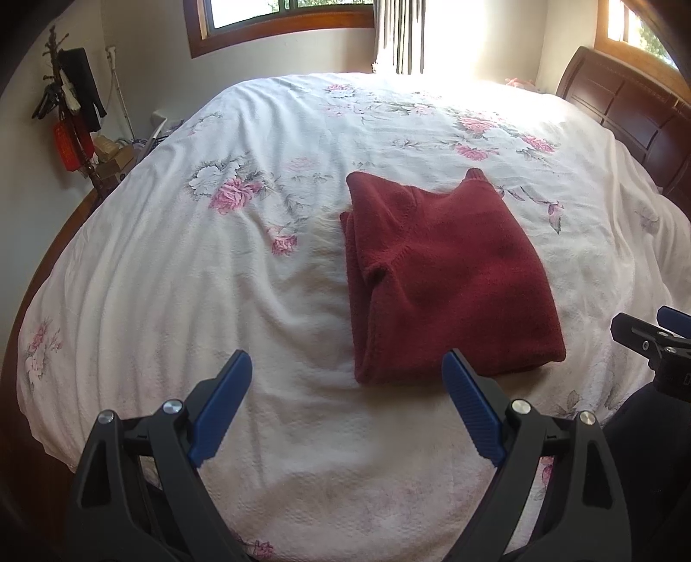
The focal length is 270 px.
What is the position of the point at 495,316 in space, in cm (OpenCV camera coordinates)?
(14.4, 3.1, 22.8)

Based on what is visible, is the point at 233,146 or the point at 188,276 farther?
the point at 233,146

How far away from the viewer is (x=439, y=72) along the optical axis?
1301 millimetres

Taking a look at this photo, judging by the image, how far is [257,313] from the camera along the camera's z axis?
29.5 cm

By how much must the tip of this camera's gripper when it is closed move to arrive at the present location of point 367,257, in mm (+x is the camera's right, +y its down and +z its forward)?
(20, -61, 129)

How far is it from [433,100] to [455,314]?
0.966 meters

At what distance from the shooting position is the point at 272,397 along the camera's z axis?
9.41 inches

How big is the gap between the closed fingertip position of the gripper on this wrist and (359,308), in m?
0.118

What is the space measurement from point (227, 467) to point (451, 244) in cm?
33.7

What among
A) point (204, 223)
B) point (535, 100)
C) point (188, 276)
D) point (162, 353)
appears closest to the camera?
point (162, 353)

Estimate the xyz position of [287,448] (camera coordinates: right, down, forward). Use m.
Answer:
(-0.056, 0.154, 0.211)

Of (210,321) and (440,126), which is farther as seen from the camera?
(440,126)

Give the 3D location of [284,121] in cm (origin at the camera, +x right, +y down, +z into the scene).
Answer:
(-19.7, -51.2, 70.6)

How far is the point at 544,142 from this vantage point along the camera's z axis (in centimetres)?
60.0

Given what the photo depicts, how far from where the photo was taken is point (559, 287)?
28.5 cm

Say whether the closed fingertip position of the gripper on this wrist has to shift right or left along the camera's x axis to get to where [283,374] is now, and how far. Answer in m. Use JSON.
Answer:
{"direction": "left", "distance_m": 0.064}

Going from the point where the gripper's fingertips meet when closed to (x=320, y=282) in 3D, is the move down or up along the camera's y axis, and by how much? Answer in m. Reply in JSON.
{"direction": "up", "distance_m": 0.038}

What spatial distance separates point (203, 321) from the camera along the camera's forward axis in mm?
288

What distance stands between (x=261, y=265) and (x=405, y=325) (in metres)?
0.209

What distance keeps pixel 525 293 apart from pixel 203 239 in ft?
1.456

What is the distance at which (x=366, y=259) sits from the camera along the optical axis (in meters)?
0.258

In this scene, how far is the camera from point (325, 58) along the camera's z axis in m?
1.364

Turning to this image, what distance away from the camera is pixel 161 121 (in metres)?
1.565

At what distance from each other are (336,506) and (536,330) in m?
0.260

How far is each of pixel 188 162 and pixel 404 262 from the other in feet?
2.150

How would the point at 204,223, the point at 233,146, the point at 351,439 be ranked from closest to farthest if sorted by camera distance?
the point at 351,439
the point at 204,223
the point at 233,146

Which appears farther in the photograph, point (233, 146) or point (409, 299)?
point (233, 146)
